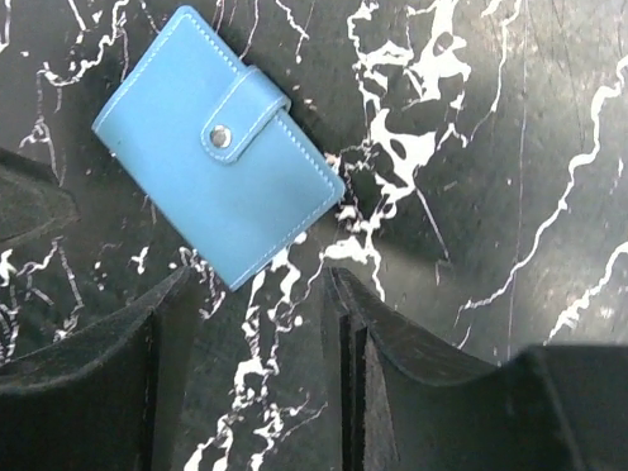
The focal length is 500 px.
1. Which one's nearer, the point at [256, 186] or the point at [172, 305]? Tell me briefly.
The point at [172, 305] is closer.
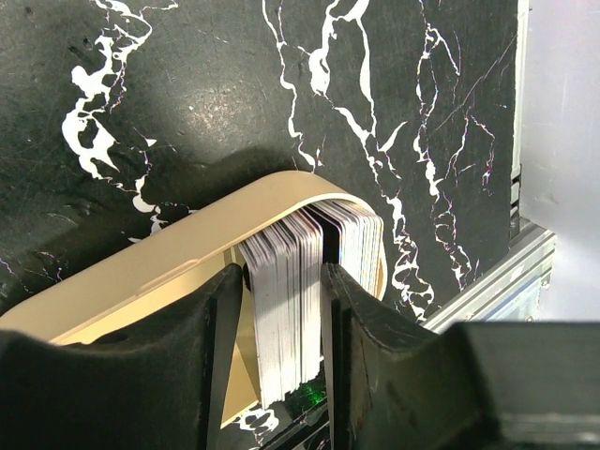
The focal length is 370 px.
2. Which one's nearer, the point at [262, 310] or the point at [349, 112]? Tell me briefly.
The point at [262, 310] is closer.
